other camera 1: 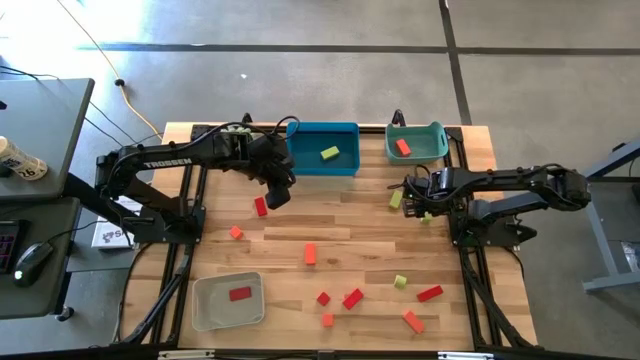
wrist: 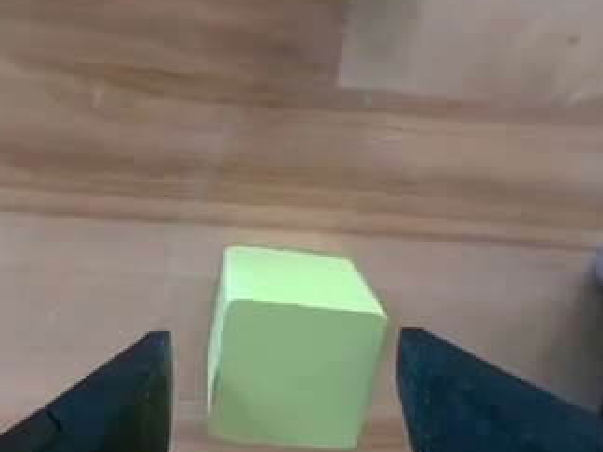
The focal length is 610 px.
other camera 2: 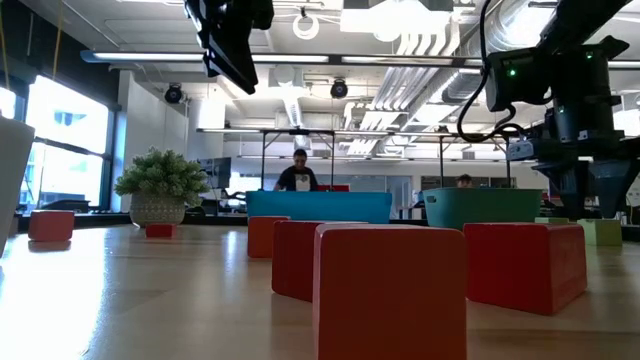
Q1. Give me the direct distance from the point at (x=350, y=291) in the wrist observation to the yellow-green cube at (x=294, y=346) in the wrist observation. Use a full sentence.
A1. As the crow flies, the point at (x=350, y=291) in the wrist observation to the yellow-green cube at (x=294, y=346) in the wrist observation is 18 mm.

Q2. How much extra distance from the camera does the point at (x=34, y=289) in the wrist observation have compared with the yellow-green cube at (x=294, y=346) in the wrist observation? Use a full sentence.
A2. Compared with the yellow-green cube at (x=294, y=346) in the wrist observation, the point at (x=34, y=289) in the wrist observation is farther from the lens by 26 mm.

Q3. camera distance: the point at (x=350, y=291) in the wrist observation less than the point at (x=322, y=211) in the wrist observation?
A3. Yes.

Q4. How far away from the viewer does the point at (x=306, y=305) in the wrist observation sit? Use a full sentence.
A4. The point at (x=306, y=305) in the wrist observation lies at roughly 108 mm from the camera.

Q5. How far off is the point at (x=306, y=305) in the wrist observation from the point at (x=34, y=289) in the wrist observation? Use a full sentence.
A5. distance from the point at (x=34, y=289) in the wrist observation to the point at (x=306, y=305) in the wrist observation is roughly 69 mm

